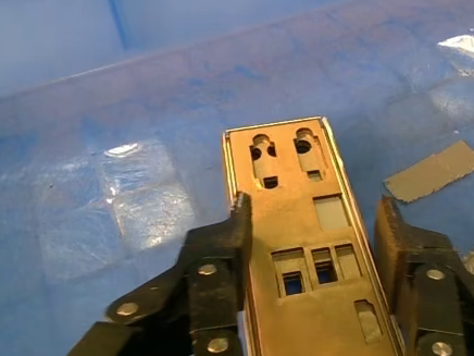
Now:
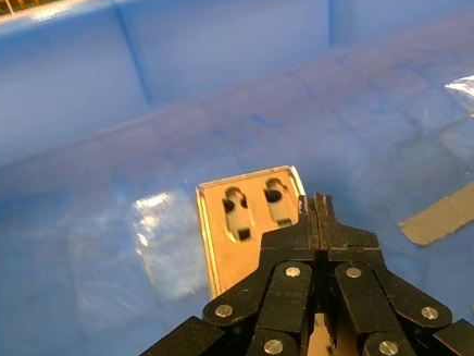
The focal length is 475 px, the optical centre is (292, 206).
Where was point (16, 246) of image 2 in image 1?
out of view
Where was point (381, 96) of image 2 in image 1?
[369, 52]
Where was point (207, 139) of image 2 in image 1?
[185, 89]
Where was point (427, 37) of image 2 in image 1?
out of view
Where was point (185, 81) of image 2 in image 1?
[164, 27]
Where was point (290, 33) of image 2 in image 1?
out of view
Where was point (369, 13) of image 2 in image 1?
out of view
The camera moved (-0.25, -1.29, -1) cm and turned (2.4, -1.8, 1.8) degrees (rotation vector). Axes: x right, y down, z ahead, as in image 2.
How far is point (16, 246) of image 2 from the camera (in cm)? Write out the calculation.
In image 1: out of view, so can't triangulate
Estimated depth ≈ 23.0 cm
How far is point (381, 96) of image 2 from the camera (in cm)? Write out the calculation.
In image 1: (369, 52)
Lens distortion: small
Corrected for the turn = (369, 52) rotated by (-2.4, 1.8, -1.8) degrees = (379, 70)
Shift in y = 70 − 96 = -26 px
Pixels from centre = 70 − 206 = -136 px
Depth = (focal length × move down − pixels from centre × move ahead) ÷ shift = (475 × (-1.29) − (-136) × (-1)) ÷ (-26) = (-612.75 − 136) ÷ (-26) = -748.75 ÷ (-26) = 28.8 cm
